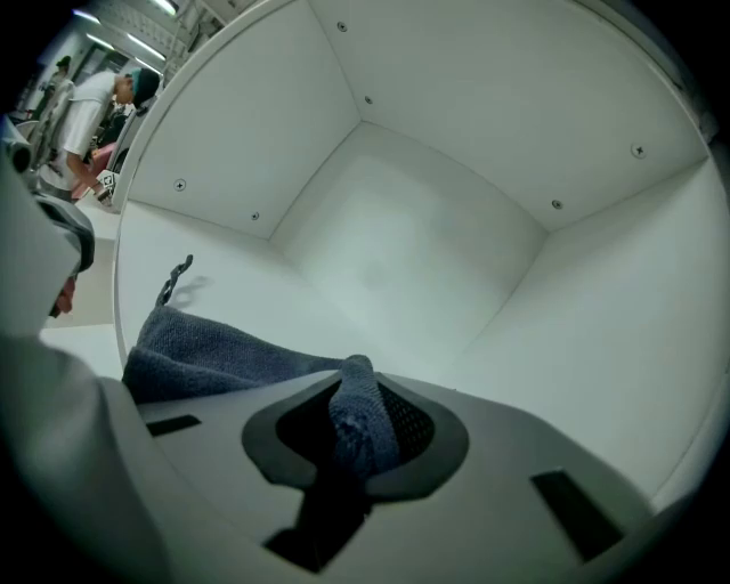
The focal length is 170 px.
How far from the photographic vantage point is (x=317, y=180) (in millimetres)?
281

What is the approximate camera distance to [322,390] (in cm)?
8.2

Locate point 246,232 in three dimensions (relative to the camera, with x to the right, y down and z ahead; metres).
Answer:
(-0.199, -0.098, 0.256)

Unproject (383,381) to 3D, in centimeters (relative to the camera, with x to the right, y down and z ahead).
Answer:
(1.2, 5.5, 9.4)

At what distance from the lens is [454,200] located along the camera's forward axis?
0.220m

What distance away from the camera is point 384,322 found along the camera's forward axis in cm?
25.3

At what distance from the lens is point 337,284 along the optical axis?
274 mm

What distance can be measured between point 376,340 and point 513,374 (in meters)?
0.182

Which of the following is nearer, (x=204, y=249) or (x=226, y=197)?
(x=204, y=249)

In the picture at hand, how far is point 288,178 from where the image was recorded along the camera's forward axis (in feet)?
0.816

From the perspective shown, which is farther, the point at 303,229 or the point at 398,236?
the point at 303,229

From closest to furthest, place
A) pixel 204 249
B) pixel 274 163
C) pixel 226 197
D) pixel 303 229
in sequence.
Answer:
pixel 204 249 < pixel 226 197 < pixel 274 163 < pixel 303 229

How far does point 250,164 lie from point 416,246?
0.871 feet

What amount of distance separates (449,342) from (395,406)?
181 mm

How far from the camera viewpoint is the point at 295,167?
24.3cm

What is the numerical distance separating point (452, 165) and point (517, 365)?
27.9 cm

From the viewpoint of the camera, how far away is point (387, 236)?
25.0 centimetres
